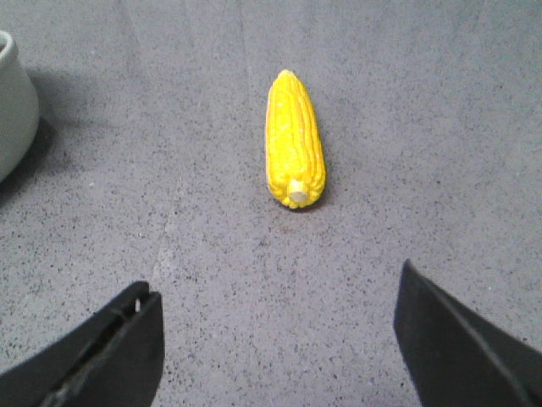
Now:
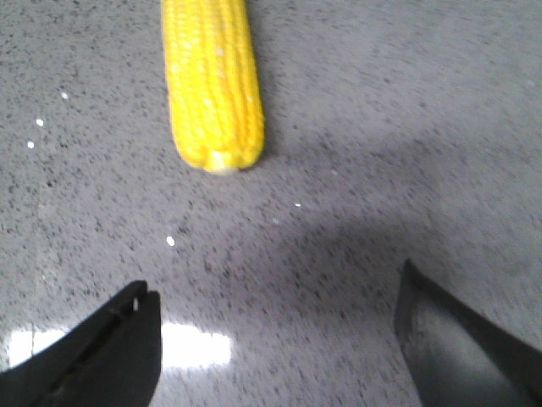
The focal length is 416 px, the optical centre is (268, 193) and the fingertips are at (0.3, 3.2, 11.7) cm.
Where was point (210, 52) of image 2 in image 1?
[295, 130]
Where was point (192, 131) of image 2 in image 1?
[281, 166]
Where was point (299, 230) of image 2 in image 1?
[349, 249]
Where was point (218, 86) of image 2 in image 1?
[299, 143]
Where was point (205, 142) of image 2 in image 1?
[288, 172]
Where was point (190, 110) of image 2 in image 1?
[281, 155]
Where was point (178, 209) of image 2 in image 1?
[260, 231]
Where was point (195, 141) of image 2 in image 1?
[282, 171]
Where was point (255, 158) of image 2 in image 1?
[319, 193]
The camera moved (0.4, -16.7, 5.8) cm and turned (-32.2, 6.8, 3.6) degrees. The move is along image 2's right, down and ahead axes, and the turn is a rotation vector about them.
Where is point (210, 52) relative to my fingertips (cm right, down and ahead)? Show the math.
In image 1: (295, 130)
Lens distortion: small
With the camera's turn undone = (295, 130) rotated by (32.2, -6.8, -3.6) degrees = (230, -167)
Shift in y = -167 - 52 = -219 px
Pixels from centre = -167 - 193 = -360 px
Depth = (focal length * move down - pixels from centre * move ahead) / shift = (416 * (-16.7) - (-360) * 5.8) / (-219) = (-6947.2 - (-2088)) / (-219) = -4859.2 / (-219) = 22.2 cm
Right of the camera = (x - centre x) * depth / focal length = (210 - 268) * 22.2 / 416 = -3.1 cm
Down from the camera = (y - centre y) * depth / focal length = (52 - 193) * 22.2 / 416 = -7.5 cm
From the fingertips = (right, down, depth) - fingertips = (-3.1, -7.5, 22.2) - (0.3, 3.2, 11.7) = (-3.4, -10.7, 10.5) cm
Would closing now pinch that exact spot? no
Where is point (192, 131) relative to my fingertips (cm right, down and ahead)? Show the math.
In image 1: (281, 166)
Lens distortion: small
With the camera's turn undone = (281, 166) rotated by (32.2, -6.8, -3.6) degrees = (216, -108)
Shift in y = -108 - 131 = -239 px
Pixels from centre = -108 - 193 = -301 px
Depth = (focal length * move down - pixels from centre * move ahead) / shift = (416 * (-16.7) - (-301) * 5.8) / (-239) = (-6947.2 - (-1745.8)) / (-239) = -5201.4 / (-239) = 21.8 cm
Right of the camera = (x - centre x) * depth / focal length = (192 - 268) * 21.8 / 416 = -4.0 cm
Down from the camera = (y - centre y) * depth / focal length = (131 - 193) * 21.8 / 416 = -3.2 cm
From the fingertips = (right, down, depth) - fingertips = (-4.0, -3.2, 21.8) - (0.3, 3.2, 11.7) = (-4.3, -6.4, 10.1) cm
Would closing now pinch that exact spot? no
